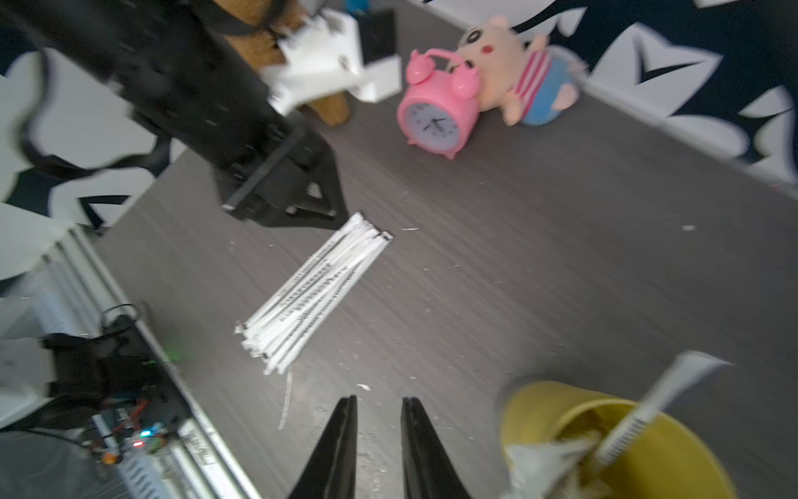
Is the yellow cup most distant from the left or right edge of the photo?
Answer: left
Which way, right or left, should the view swing so the shot moves off the yellow cup and onto the pink alarm clock?
Answer: left
If a radar at the camera scanned the scene, which of the pink alarm clock or the yellow cup would give the shorter echo delay?
Answer: the yellow cup
If the lens is focused on the yellow cup, should I tell the photographer to turn the focus farther or nearer to sharpen the pink alarm clock?
Answer: farther
Which gripper side, left or right, should face away from the pink alarm clock for a sideways push, as the camera sees it?
Answer: left
